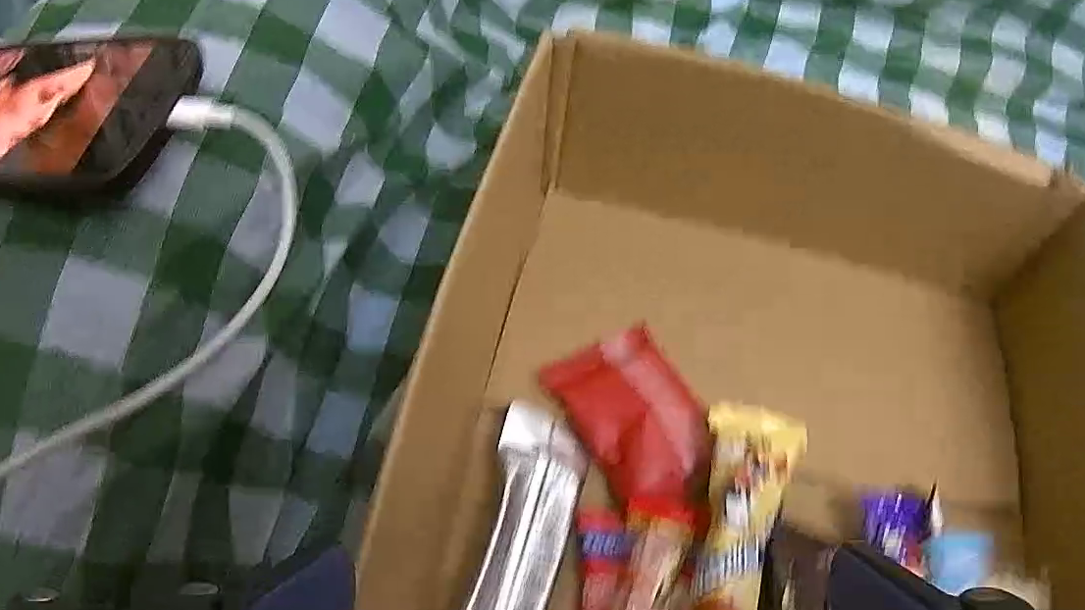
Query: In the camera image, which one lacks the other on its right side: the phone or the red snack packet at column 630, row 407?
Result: The red snack packet
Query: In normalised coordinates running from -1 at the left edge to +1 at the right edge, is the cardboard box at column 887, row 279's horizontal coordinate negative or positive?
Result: Positive
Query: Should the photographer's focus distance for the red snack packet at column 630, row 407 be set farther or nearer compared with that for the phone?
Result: Farther
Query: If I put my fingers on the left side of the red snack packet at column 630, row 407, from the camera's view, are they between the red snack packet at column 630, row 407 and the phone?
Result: Yes
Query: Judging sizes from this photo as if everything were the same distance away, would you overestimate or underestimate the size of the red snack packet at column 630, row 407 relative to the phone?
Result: Underestimate
